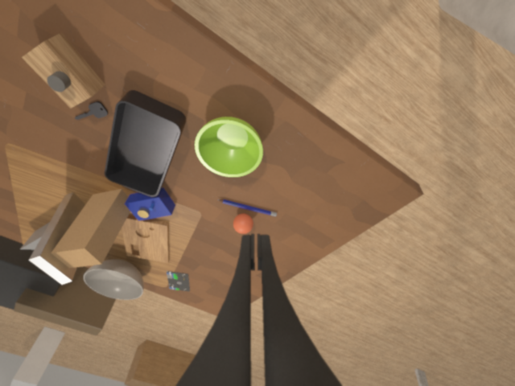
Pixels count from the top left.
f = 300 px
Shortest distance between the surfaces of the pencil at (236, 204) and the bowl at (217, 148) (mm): 91
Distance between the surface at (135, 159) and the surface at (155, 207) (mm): 93
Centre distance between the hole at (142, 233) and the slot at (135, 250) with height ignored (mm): 69
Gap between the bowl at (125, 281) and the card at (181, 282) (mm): 54
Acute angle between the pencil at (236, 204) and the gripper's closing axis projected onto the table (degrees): 16
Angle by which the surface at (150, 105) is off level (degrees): 90
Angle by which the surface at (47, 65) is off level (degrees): 0
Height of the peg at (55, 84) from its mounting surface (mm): 14
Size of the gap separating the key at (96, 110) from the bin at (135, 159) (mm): 19
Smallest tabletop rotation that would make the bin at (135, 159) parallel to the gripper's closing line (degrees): 63
